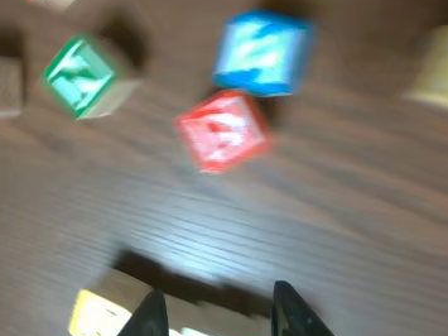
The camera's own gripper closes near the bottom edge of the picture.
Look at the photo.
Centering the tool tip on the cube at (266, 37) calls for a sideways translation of 2.4cm right.
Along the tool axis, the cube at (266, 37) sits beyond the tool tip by 10.7cm.
